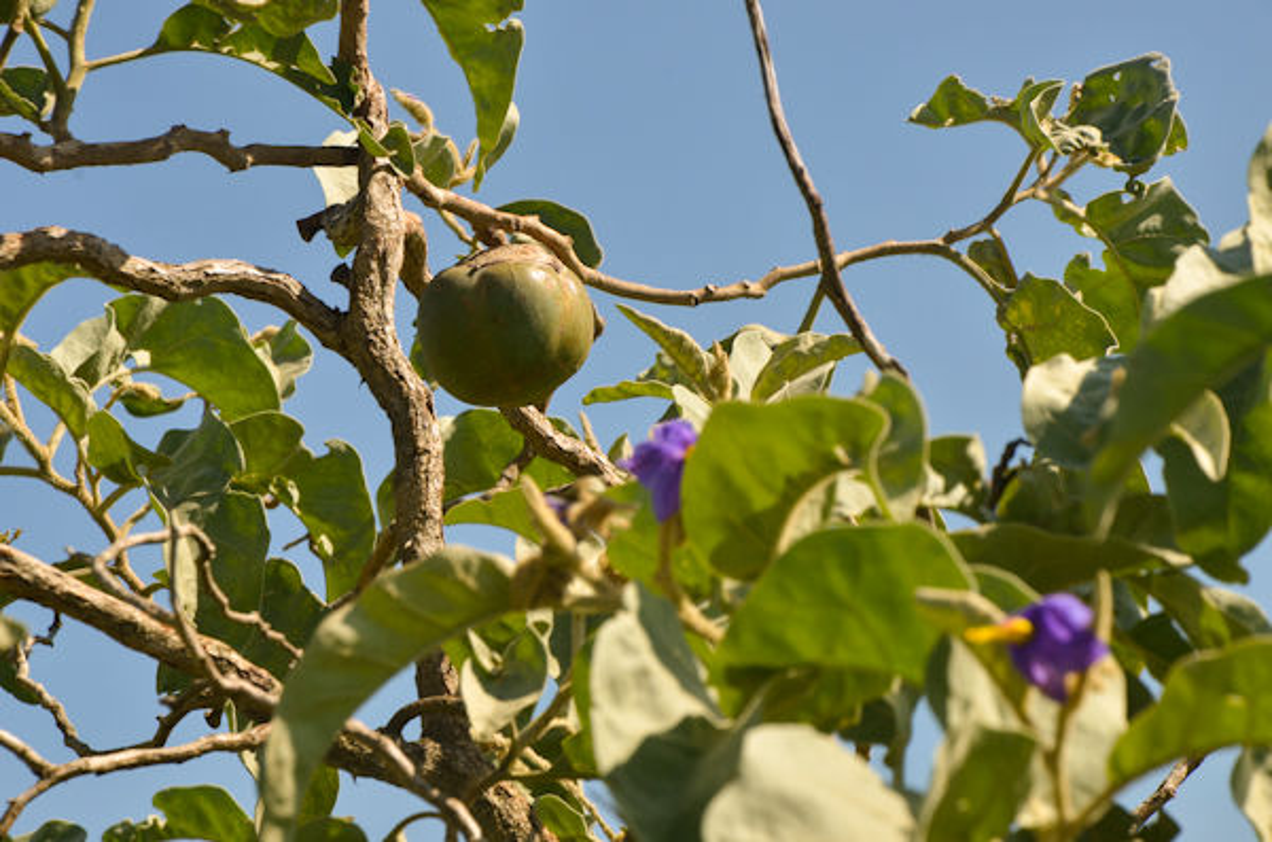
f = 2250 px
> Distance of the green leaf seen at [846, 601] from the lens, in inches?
approx. 35.5 inches
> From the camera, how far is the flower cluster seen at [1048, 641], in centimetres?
approx. 84.4 centimetres
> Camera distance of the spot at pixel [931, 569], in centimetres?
approx. 88.2 centimetres
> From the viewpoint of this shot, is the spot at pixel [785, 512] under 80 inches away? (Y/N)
Y
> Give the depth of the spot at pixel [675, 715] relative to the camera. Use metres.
approx. 0.906 metres
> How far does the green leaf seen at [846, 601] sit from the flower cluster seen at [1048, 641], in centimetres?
approx. 9.1 centimetres
